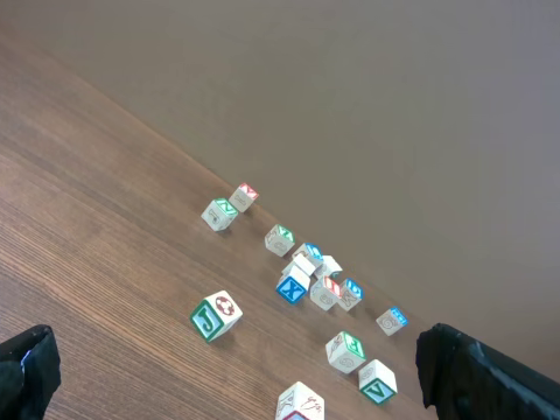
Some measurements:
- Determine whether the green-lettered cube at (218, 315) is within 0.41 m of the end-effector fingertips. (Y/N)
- Y
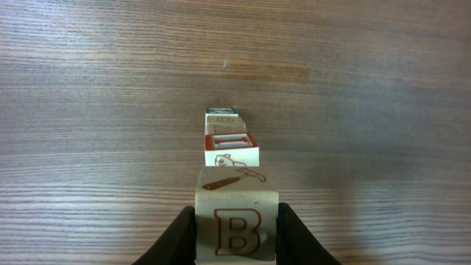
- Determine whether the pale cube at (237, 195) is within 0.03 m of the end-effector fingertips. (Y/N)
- Y
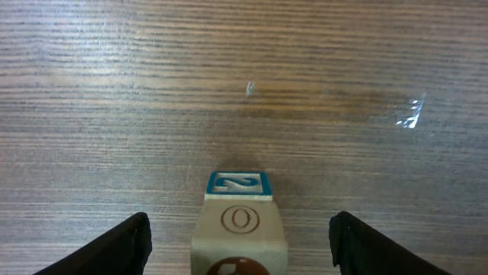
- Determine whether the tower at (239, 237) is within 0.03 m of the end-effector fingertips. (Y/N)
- Y
